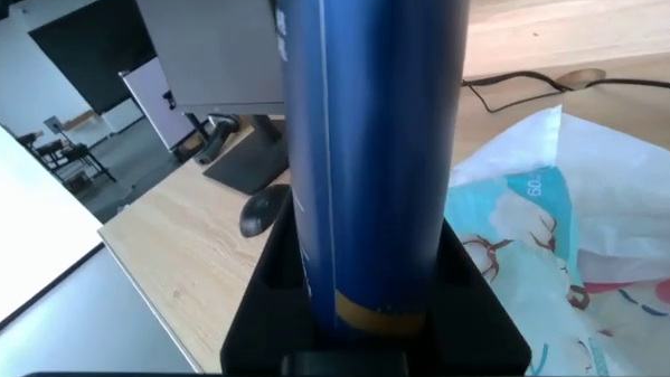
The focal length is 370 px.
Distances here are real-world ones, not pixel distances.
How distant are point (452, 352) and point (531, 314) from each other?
0.363 feet

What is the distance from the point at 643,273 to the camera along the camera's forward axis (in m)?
0.219

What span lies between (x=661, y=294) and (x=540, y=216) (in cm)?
9.2

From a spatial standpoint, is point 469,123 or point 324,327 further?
point 469,123

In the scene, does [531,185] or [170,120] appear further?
[170,120]

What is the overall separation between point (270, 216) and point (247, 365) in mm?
391

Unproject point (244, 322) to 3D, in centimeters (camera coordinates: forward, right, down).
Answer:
(7.0, -1.8, 2.6)

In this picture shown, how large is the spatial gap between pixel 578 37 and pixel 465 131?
157mm

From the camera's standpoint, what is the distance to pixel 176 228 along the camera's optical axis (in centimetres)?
55.0

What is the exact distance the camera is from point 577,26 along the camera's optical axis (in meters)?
0.402

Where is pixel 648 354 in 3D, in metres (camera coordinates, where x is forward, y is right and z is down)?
(0.202, 0.170, 0.090)

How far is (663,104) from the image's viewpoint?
327 millimetres

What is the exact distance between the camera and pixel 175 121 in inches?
44.98

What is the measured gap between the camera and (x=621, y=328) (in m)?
0.216

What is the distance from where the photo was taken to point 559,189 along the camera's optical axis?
224mm

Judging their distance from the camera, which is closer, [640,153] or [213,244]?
[640,153]

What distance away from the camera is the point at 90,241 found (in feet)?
9.435
